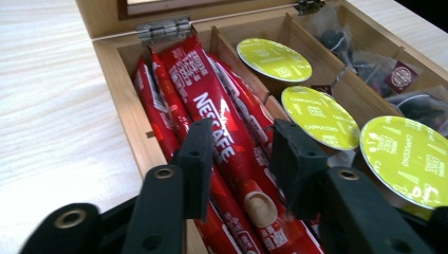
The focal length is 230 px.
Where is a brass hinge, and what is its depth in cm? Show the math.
Location: (161, 31)
Edges: (138, 35), (190, 25)
Size in the image = sqrt((190 - 138)^2 + (35 - 25)^2) = 53 px
True size: about 3.6 cm
Distance from the camera = focal length * true size / size in the image = 230 * 3.6 / 53 = 15.6 cm
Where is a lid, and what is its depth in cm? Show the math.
Location: (315, 111)
Edges: (288, 88), (356, 147)
Size in the image = sqrt((356 - 288)^2 + (147 - 88)^2) = 90 px
True size: about 5.1 cm
Distance from the camera = focal length * true size / size in the image = 230 * 5.1 / 90 = 13.0 cm
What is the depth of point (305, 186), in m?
0.07
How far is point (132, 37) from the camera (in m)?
0.15
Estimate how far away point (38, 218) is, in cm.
14.7
